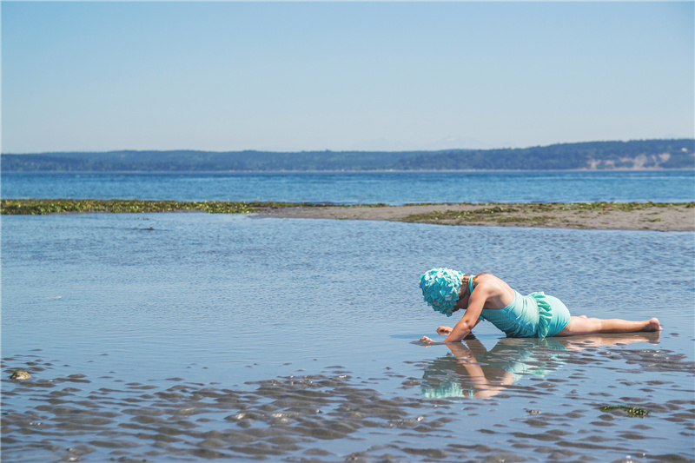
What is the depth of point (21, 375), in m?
6.47
